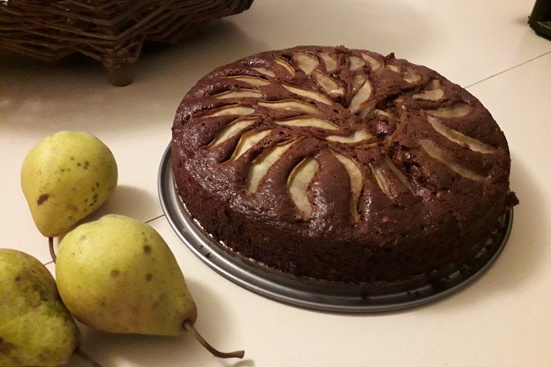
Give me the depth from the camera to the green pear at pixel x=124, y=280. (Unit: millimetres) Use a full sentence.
The green pear at pixel x=124, y=280 has a depth from the camera of 448 mm.

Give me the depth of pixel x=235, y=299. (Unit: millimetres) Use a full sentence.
Pixel x=235, y=299 has a depth from the camera of 518 mm.

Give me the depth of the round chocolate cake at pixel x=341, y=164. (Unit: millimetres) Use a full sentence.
The round chocolate cake at pixel x=341, y=164 has a depth from the camera of 532 mm.

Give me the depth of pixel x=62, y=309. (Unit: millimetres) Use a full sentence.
Pixel x=62, y=309 has a depth from the camera of 458 mm.

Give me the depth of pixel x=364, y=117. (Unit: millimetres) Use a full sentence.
Pixel x=364, y=117 has a depth from the camera of 583 mm.

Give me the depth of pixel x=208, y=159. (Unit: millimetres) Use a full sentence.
Pixel x=208, y=159 has a depth from the camera of 539 mm.

